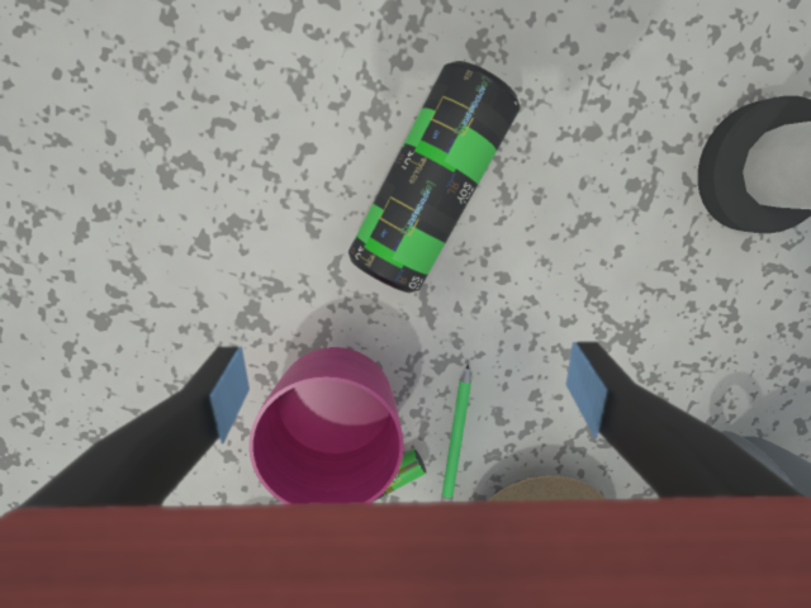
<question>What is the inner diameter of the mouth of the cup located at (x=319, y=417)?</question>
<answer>90 millimeters.</answer>
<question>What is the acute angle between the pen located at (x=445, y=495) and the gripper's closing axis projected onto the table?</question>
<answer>83°.</answer>
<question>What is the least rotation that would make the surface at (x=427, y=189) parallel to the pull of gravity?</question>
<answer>84°.</answer>
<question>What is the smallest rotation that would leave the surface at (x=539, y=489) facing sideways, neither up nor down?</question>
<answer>90°.</answer>
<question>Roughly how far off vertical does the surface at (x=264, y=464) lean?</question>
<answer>2°.</answer>
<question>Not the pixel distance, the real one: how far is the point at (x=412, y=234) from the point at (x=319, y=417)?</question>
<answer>162 millimeters.</answer>
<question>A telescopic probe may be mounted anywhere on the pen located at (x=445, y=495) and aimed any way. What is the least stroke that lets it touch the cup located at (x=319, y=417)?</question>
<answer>47 millimeters.</answer>
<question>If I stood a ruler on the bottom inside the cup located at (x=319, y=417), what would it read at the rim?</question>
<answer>62 millimeters.</answer>
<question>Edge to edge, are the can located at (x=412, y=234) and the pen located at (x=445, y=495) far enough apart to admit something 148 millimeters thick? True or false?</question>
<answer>False.</answer>
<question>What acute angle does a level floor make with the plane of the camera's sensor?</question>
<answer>14°.</answer>
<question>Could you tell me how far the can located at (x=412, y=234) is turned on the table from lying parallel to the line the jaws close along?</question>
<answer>61°.</answer>
